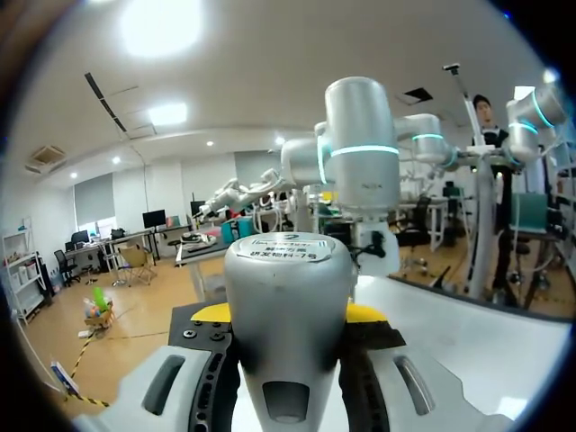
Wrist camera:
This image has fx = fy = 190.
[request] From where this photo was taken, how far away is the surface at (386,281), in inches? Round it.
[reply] About 21 in.
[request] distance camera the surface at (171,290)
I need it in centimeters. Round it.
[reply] 226 cm, roughly.
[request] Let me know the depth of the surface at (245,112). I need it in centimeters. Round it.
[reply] I'd say 286 cm.
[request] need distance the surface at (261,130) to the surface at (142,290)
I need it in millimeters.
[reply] Close to 3792 mm.
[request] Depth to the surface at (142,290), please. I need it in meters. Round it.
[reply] It's about 2.17 m away.
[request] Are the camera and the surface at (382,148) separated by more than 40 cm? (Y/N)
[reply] N
